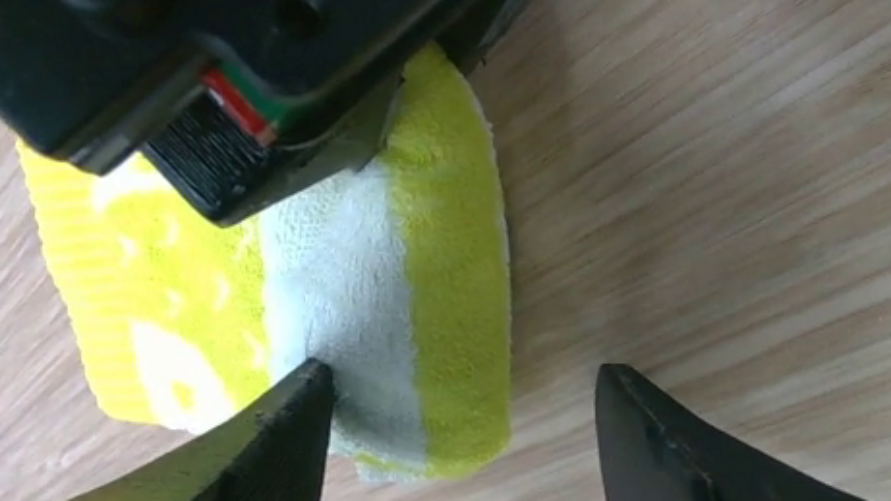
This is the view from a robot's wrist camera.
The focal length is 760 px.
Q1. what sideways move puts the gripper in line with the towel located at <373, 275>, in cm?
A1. Left 1.7 cm.

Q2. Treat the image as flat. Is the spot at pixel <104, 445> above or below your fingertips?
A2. Below.

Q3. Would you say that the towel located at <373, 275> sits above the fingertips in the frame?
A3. Yes.

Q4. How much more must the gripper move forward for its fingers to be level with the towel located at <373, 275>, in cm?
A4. 0.7 cm.

